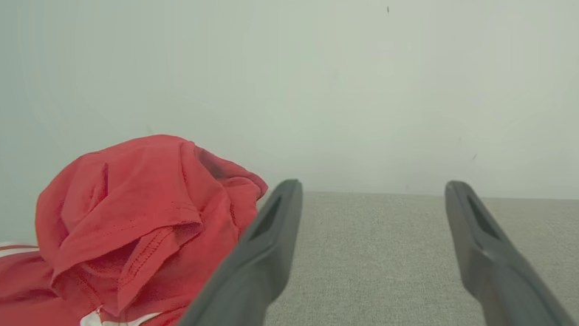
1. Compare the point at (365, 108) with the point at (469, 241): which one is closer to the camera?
the point at (469, 241)
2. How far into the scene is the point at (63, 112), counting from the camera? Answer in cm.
About 71.1 centimetres.
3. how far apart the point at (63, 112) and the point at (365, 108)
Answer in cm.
~53.4 centimetres
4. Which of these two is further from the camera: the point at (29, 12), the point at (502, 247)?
Probably the point at (29, 12).
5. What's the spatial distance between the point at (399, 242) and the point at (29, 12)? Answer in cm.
That's roughly 69.1 centimetres.
